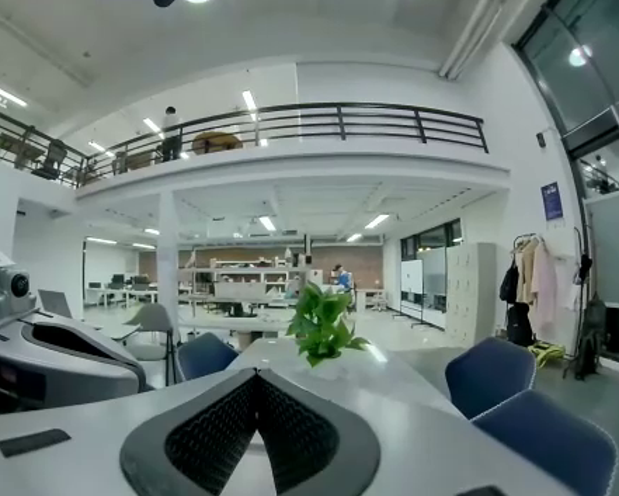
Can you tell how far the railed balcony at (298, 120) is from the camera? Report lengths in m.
3.15 meters.
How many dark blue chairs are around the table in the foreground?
There are three dark blue chairs.
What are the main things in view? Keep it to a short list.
Table, plant, blue chairs, railing, shelves, lockers, coat rack, ceiling lights
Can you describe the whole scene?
This is a wide-angle view of a bright, white-walled office with an upper level overlooking the main floor. A leafy plant sits on a pale table with dark blue chairs around it, and dark gripper jaws fill the bottom of the view. Further back are shelves, desks and lockers, with clothes hanging on a rack to the right.
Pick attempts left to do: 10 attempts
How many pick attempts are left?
10 attempts
